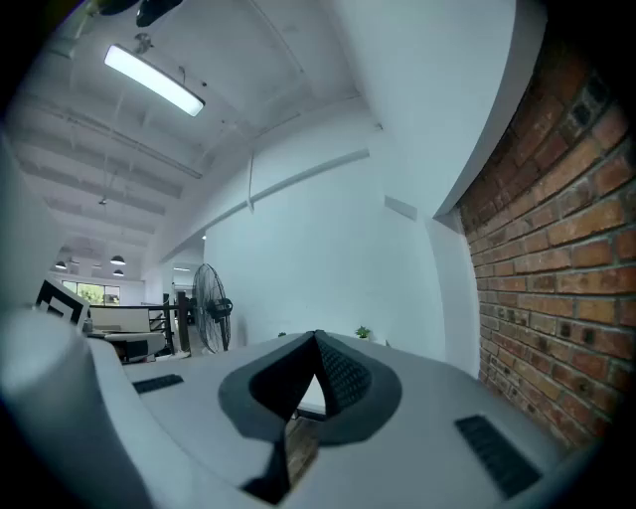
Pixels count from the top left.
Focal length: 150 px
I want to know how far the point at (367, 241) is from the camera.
937 millimeters from the camera.
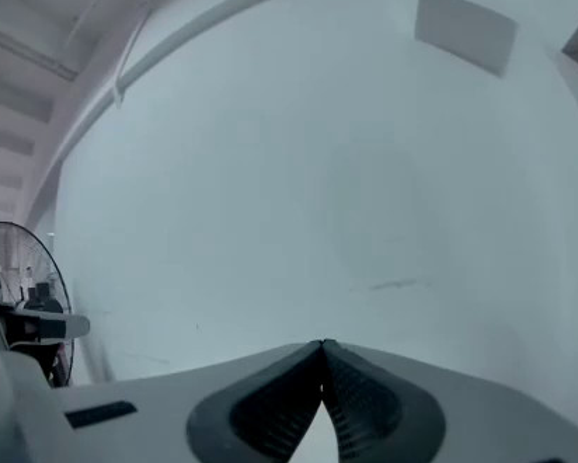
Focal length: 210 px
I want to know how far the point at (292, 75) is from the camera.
462 millimeters from the camera.
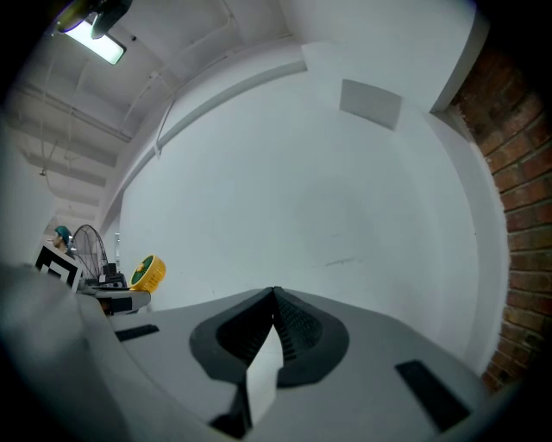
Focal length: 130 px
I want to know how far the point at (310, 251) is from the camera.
363 millimeters from the camera.
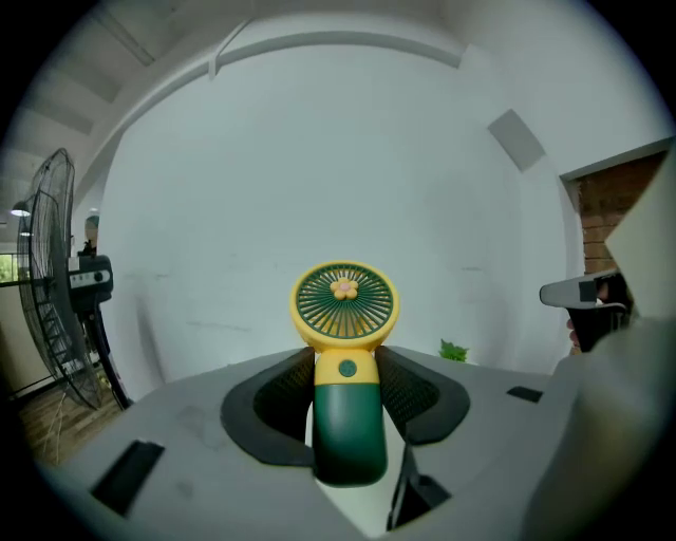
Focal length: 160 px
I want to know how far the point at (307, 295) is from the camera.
117 millimeters from the camera.
